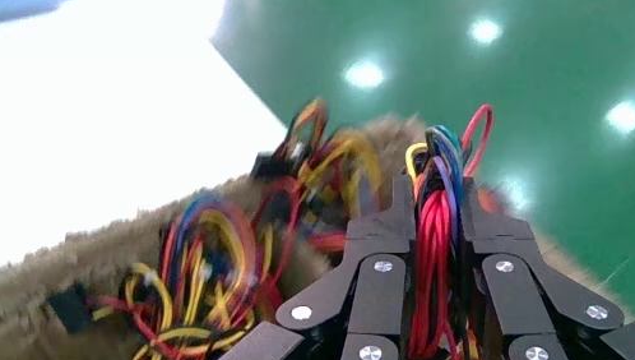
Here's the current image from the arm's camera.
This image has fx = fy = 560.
Is pixel (172, 281) in excess of 4.5 inches from the lens?
1: Yes
2: No
-> 1
Need depth of pixel (240, 289) from the camera.
1: 21.0 inches
2: 11.2 inches
-> 2
Pixel (170, 174) closer than 10 inches to the lens?
1: No
2: Yes
-> 1
Given 70 inches, is pixel (47, 164) nearer the camera than that?
1: Yes
2: No
-> 1
